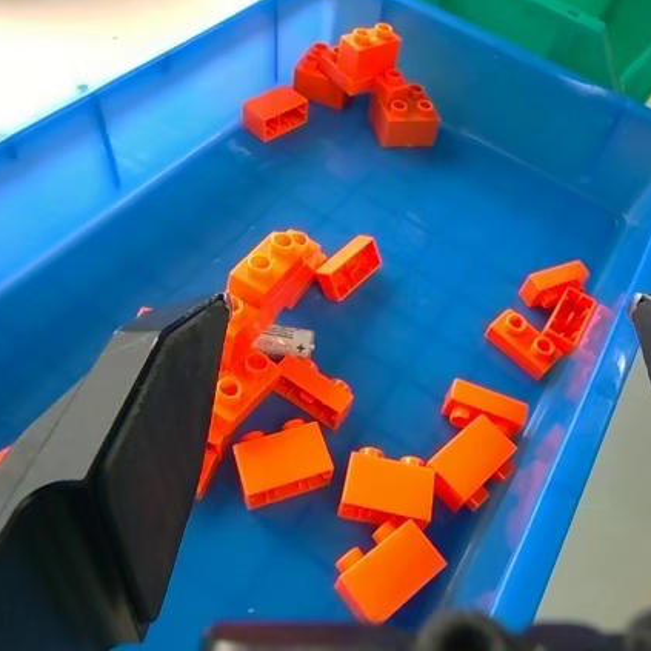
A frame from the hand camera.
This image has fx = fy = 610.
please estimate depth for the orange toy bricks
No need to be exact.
19 cm.
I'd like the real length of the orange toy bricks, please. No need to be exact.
3 cm.
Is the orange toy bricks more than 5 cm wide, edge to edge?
No.
